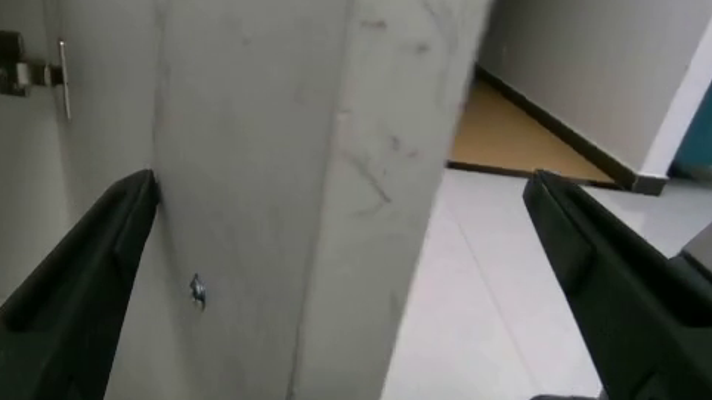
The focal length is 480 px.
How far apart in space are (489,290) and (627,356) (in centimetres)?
123.7

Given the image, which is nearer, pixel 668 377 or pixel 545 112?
pixel 668 377

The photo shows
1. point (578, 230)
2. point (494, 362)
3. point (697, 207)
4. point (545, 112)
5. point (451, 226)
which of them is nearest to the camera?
point (578, 230)

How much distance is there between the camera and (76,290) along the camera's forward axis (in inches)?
3.29

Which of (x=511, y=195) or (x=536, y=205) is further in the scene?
(x=511, y=195)

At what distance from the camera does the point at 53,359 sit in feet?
0.230

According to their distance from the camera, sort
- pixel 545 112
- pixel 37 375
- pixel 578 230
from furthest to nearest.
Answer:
pixel 545 112, pixel 578 230, pixel 37 375

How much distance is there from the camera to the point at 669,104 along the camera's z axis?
5.872 ft

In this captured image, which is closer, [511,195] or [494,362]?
[494,362]

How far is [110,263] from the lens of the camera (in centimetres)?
9.4

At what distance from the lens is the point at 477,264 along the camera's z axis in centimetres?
137.4

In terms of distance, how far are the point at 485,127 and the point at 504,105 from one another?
529 mm

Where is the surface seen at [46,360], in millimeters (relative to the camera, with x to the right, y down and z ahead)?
(-47, 25, 69)

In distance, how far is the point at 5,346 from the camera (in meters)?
0.070

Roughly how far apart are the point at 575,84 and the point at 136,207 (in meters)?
2.527

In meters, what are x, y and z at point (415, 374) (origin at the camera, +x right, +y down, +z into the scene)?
(0.115, 0.342, 0.947)

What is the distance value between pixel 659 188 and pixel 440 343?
1.389m

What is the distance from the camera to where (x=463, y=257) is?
1.385 m

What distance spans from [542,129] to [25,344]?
2.762 meters

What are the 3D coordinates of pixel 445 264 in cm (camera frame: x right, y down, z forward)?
(23.7, 17.7, 132.6)

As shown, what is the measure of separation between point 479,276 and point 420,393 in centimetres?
49.1

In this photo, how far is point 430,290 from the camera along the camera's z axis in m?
1.202

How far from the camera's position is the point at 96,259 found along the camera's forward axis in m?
0.091
